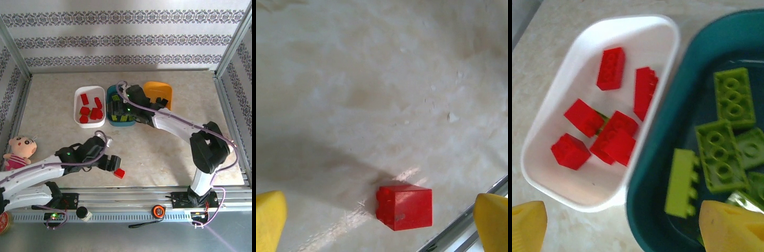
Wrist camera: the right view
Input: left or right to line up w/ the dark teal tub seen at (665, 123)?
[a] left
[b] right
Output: b
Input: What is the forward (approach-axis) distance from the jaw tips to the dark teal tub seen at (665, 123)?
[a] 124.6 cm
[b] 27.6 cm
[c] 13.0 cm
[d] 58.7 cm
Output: c
